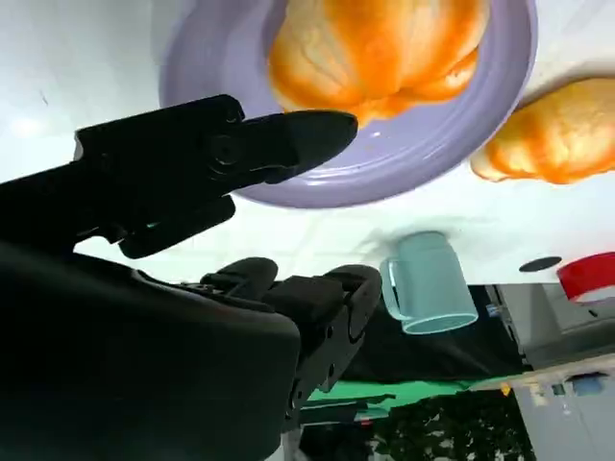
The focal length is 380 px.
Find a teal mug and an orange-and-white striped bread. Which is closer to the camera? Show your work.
Teal mug: at (427, 282), depth ≈ 37.9 cm
Orange-and-white striped bread: at (384, 47), depth ≈ 14.2 cm
Comparison: 14.2 < 37.9
Closer to the camera: orange-and-white striped bread
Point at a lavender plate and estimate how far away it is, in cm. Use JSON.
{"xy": [384, 173], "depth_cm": 27.8}
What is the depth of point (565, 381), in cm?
187.4
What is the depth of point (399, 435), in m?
3.763
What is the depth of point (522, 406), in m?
2.162
